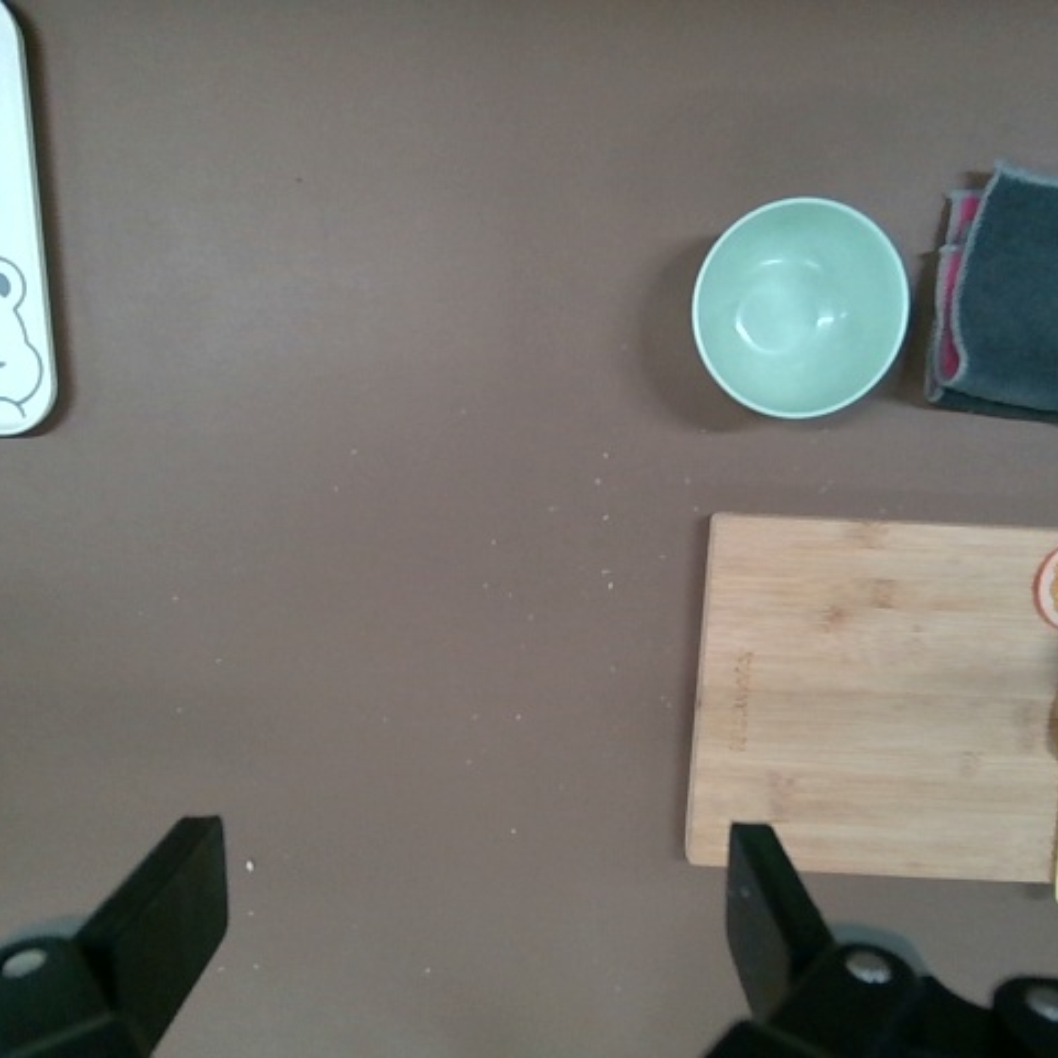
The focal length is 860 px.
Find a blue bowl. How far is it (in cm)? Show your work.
Position in the image: (803, 285)
Opposite edges: (801, 199), (801, 417)
Span in pixels = 417 - 199 = 218 px
Physical span ≈ 12.1 cm
Distance from the camera = focal length × physical span / span in pixels = 860 × 12.1 / 218 = 47.7 cm
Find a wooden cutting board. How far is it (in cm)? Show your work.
Position in the image: (880, 671)
Opposite edges: (955, 876), (970, 528)
Span in pixels = √((970 - 955)² + (876 - 528)²) = 348 px
Physical span ≈ 23.7 cm
Distance from the camera = focal length × physical span / span in pixels = 860 × 23.7 / 348 = 58.6 cm
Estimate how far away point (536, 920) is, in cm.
59.9
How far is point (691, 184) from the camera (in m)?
0.519
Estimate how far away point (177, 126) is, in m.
0.525
